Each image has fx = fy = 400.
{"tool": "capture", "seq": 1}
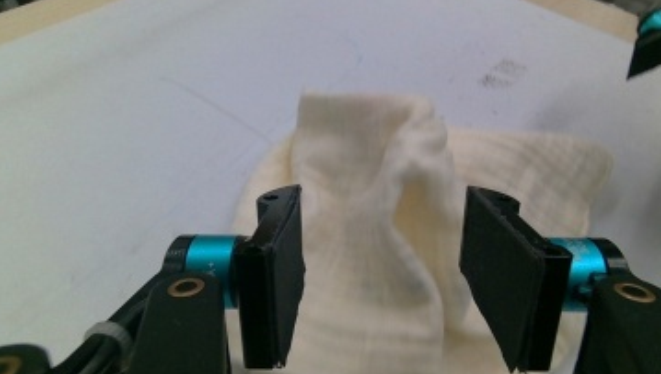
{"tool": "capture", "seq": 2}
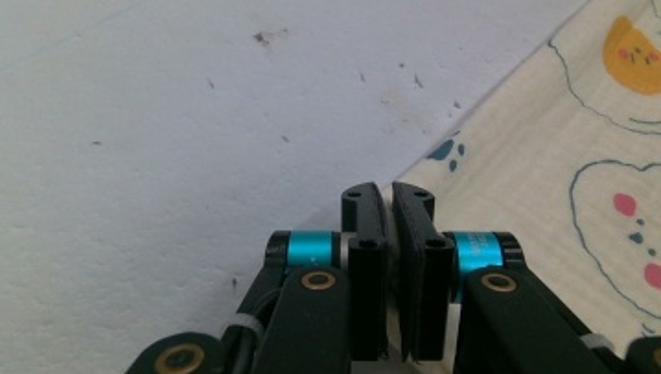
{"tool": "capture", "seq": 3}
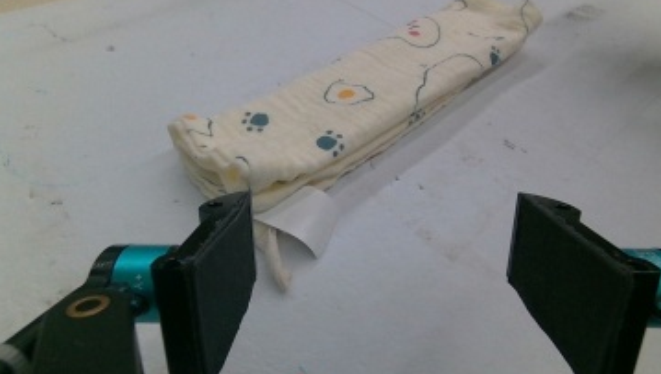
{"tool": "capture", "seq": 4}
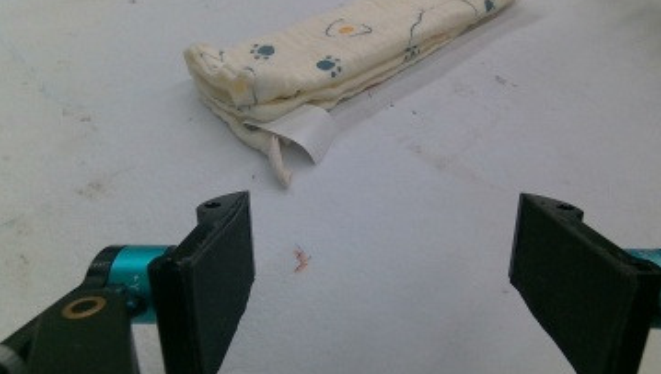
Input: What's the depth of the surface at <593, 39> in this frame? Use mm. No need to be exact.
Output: 313 mm or so.
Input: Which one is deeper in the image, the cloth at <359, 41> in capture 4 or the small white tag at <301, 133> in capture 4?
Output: It's the cloth.
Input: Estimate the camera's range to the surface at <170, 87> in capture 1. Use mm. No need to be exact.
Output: It's roughly 281 mm from the lens.
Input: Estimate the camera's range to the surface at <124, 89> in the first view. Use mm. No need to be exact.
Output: Estimated at 277 mm.
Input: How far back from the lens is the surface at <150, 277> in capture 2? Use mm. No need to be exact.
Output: 105 mm.
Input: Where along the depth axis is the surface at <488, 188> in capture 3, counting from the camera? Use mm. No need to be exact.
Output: Depth: 226 mm.
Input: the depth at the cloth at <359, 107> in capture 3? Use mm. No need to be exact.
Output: 227 mm, roughly.
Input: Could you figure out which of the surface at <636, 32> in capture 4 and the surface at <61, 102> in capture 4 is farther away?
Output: The surface at <636, 32> in capture 4 is farther.
